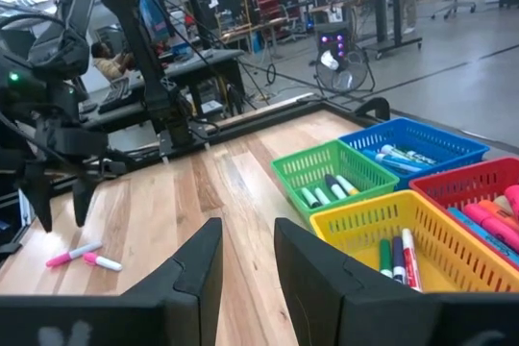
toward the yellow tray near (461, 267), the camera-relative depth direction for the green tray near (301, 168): closer
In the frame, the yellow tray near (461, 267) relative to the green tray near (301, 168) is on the right.
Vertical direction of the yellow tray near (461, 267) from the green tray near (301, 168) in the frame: down
